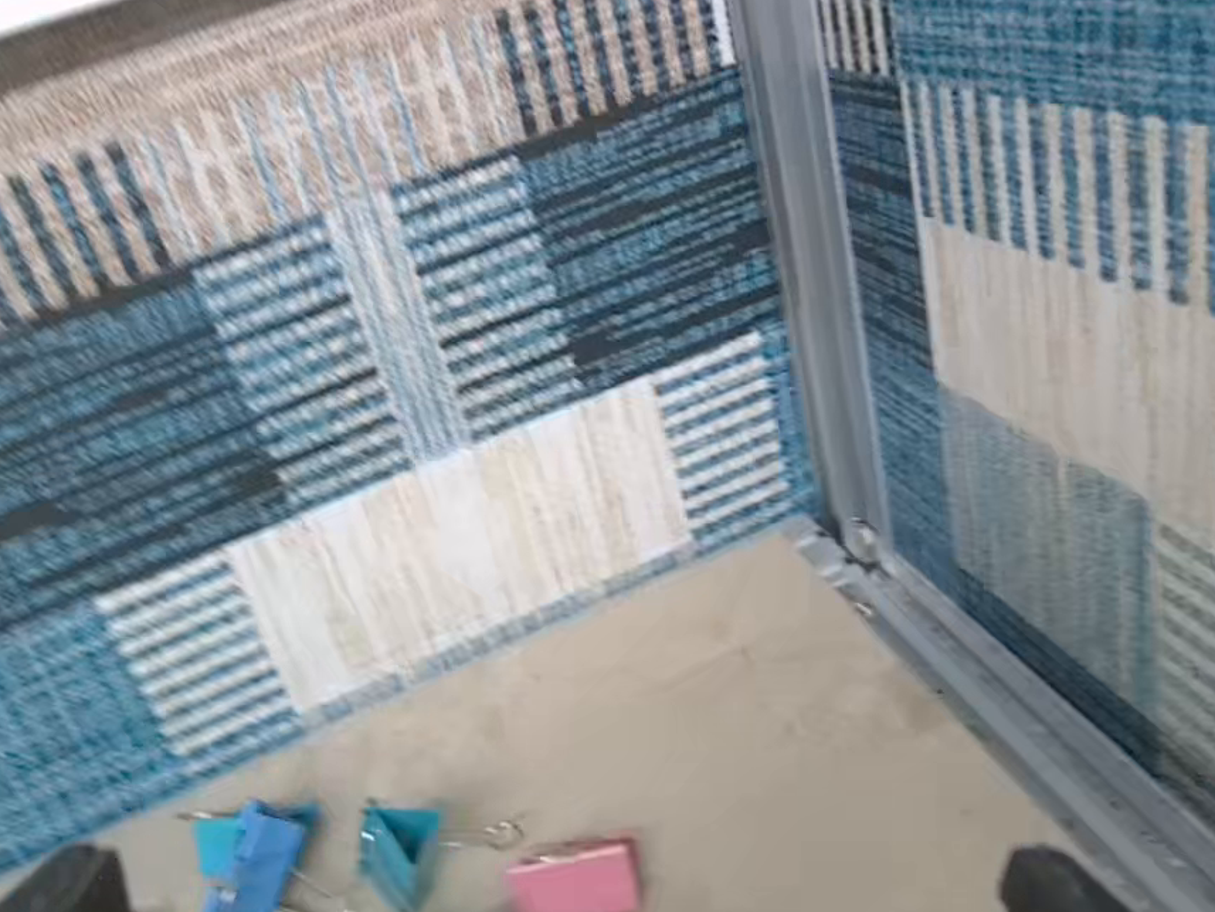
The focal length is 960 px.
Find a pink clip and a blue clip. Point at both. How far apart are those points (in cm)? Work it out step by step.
Pink clip: pixel (579, 881), depth ≈ 39.2 cm
Blue clip: pixel (399, 833), depth ≈ 41.5 cm
Gap in the image plane ≈ 7.8 cm
Depth gap = 41.5 - 39.2 = 2.3 cm
Straight-line distance = √(gap in the image plane² + depth gap²) = √(7.8² + 2.3²) = 8.1 cm
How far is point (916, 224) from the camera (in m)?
0.45
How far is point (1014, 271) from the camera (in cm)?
39.3
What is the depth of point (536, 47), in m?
0.48
